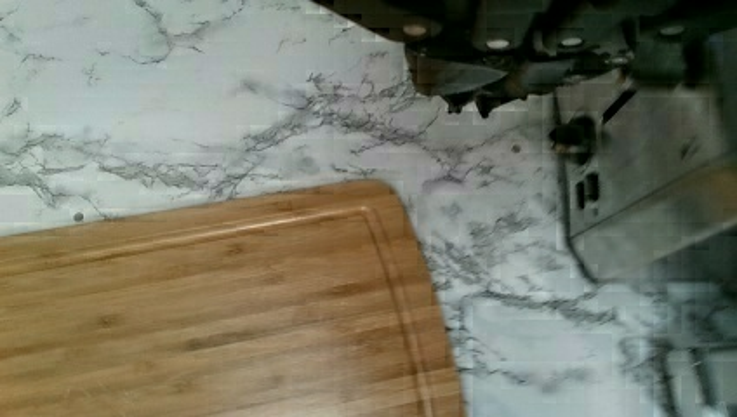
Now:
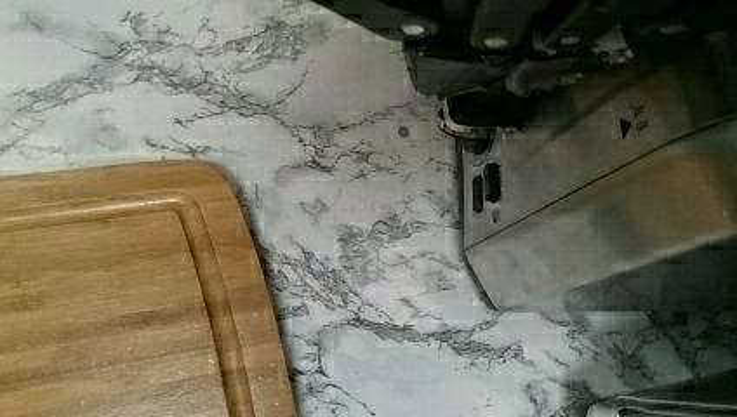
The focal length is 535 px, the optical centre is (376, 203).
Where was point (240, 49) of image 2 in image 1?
[391, 95]
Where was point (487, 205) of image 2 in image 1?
[588, 204]
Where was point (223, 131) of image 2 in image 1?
[384, 156]
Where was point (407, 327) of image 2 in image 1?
[526, 297]
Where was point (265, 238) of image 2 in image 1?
[418, 234]
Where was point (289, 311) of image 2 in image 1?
[438, 286]
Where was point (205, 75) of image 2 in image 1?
[369, 116]
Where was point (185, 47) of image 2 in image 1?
[353, 97]
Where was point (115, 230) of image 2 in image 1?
[324, 229]
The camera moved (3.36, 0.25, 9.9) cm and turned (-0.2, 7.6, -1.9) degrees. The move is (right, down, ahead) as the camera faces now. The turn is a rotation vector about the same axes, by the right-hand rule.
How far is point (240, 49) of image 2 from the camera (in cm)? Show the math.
Same point in image 1: (391, 95)
Lens distortion: small
Without the rotation = (391, 95) rotated by (0.2, -7.6, 1.9) degrees = (323, 92)
Parallax in x = 323 - 240 = 83 px
Pixels from centre = 323 - 376 = -53 px
Depth = (focal length × move right - pixels from centre × move ahead) / parallax = (535 × 3.36 - (-53) × 9.9) / 83 = (1797.6 - (-524.7)) / 83 = 2322.3 / 83 = 28.0 cm
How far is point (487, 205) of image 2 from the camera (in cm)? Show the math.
Same point in image 1: (588, 204)
Lens distortion: small
Without the rotation = (588, 204) rotated by (0.2, -7.6, 1.9) degrees = (509, 208)
Parallax in x = 509 - 487 = 22 px
Pixels from centre = 509 - 376 = 133 px
Depth = (focal length × move right - pixels from centre × move ahead) / parallax = (535 × 3.36 - 133 × 9.9) / 22 = (1797.6 - 1316.7) / 22 = 480.9 / 22 = 21.9 cm
